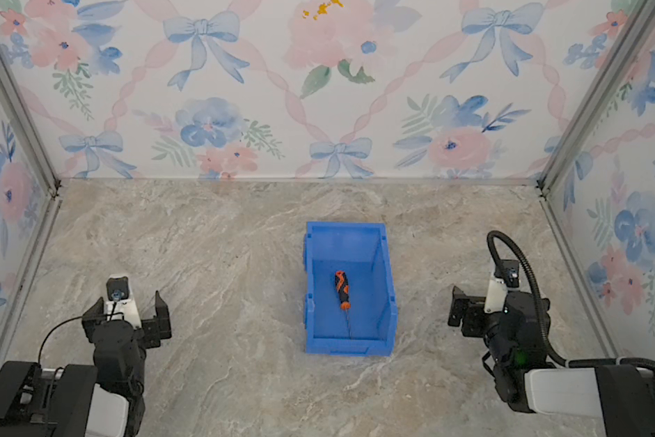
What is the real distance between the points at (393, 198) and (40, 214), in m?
0.828
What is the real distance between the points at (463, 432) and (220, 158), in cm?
75.3
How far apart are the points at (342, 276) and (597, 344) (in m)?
0.498
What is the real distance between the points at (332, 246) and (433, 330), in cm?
27.2
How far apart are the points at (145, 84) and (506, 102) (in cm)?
75.3
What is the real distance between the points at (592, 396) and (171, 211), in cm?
86.8
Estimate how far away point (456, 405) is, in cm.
89.9
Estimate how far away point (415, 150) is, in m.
1.195
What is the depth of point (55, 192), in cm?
124.3
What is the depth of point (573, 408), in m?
0.601
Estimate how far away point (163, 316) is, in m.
0.873
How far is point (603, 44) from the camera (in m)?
0.984
